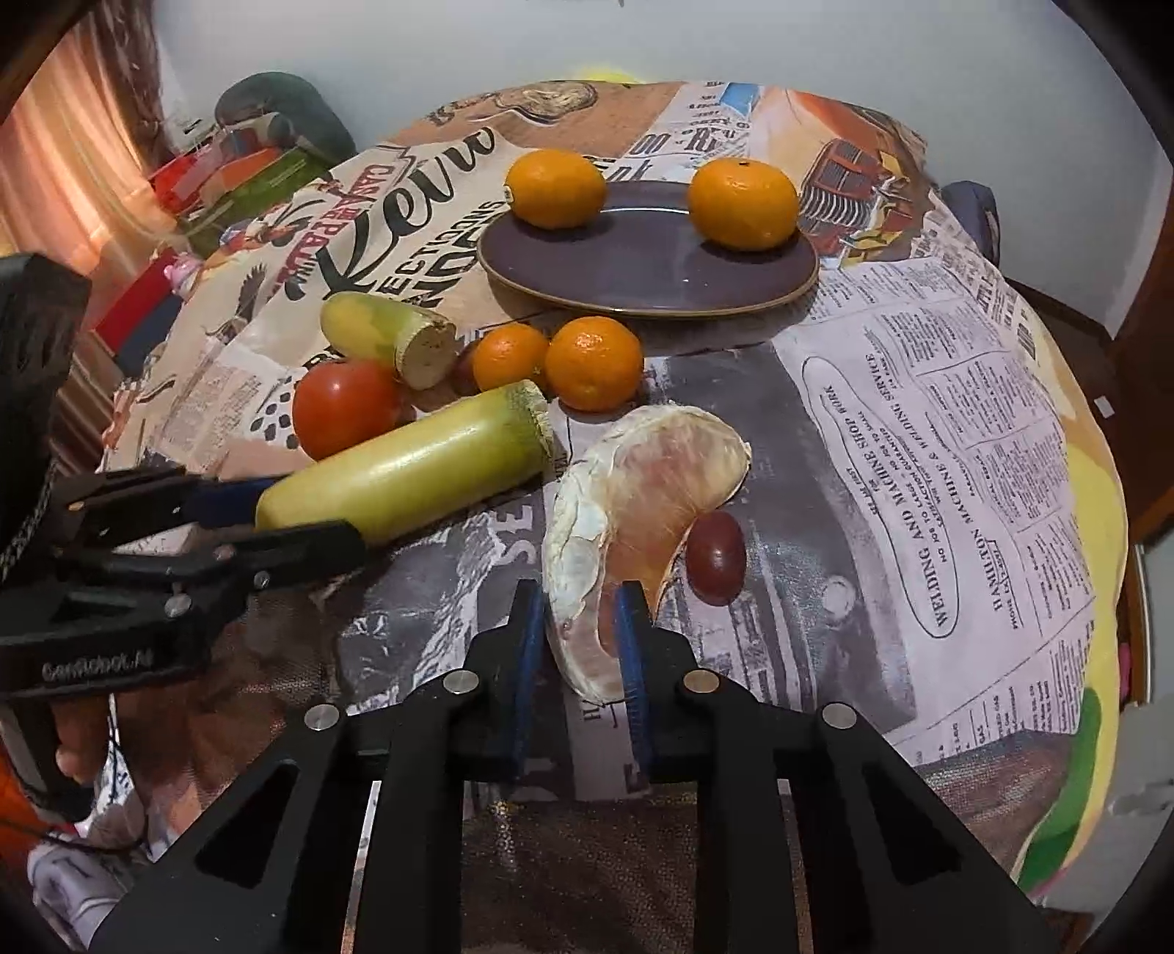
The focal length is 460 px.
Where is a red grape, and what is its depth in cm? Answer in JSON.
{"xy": [715, 559], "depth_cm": 13.2}
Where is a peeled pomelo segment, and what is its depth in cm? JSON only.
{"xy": [639, 505], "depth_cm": 12.5}
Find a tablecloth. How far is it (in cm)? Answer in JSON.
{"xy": [953, 442], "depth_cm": 14.6}
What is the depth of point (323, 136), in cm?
98.9
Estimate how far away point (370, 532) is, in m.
0.144
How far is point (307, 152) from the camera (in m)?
1.023
